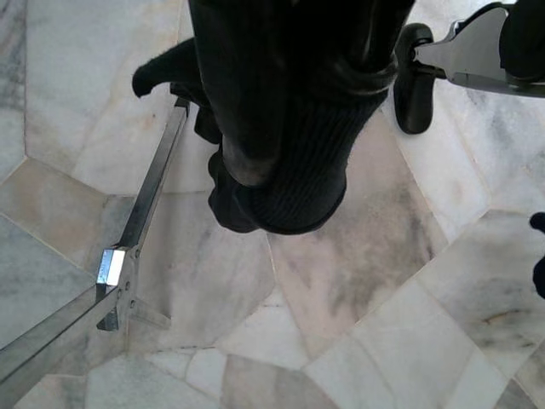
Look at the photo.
How far from the surface at x=14, y=104 is the surface at x=183, y=379 (cm)? Answer: approx. 63.5cm
What's the depth of the surface at x=307, y=384 in this frame (cm)? Answer: approx. 71.7cm
If I'm looking through this camera, how far away is the surface at x=79, y=76 (cm)? Answer: approx. 64.9cm
The surface at x=183, y=379 — depth (cm)? Answer: approx. 71.8cm
Give me the direct distance from the surface at x=307, y=384 to the surface at x=453, y=273. Answer in cm. Answer: approx. 37.2cm
Depth to the surface at x=14, y=104, please. Answer in cm. Answer: approx. 65.9cm
What depth does the camera see the surface at x=110, y=179 at (cm)? Answer: approx. 65.6cm
i need the depth for the surface at x=65, y=152
Answer in cm. Answer: approx. 65.7cm
